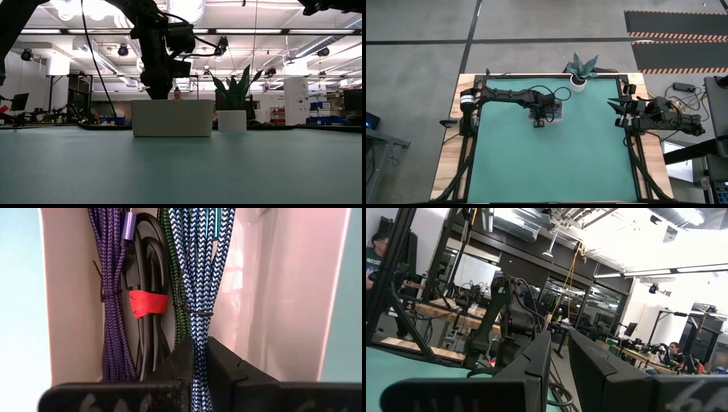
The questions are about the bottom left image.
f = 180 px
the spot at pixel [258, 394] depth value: 4 centimetres.
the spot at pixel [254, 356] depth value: 15 centimetres.
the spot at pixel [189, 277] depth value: 9 centimetres.
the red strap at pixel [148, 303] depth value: 13 centimetres.
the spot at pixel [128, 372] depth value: 14 centimetres.
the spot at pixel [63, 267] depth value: 12 centimetres.
